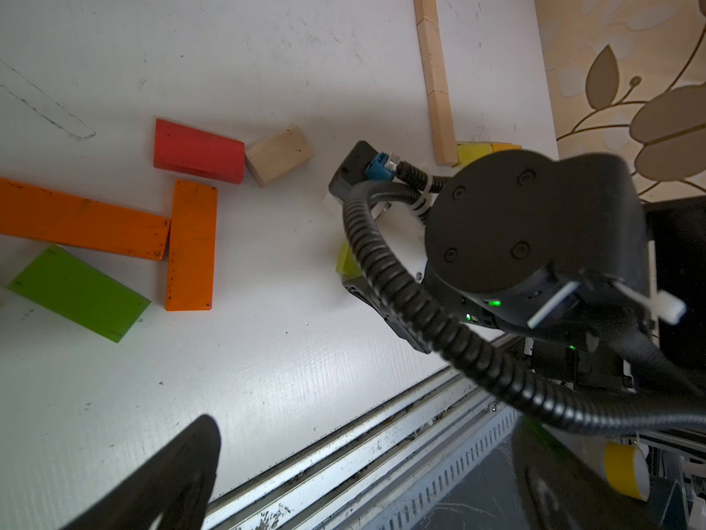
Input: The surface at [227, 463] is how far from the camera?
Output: 23.2 centimetres
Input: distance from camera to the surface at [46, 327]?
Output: 18.7 centimetres
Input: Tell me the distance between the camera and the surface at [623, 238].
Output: 9.2 centimetres
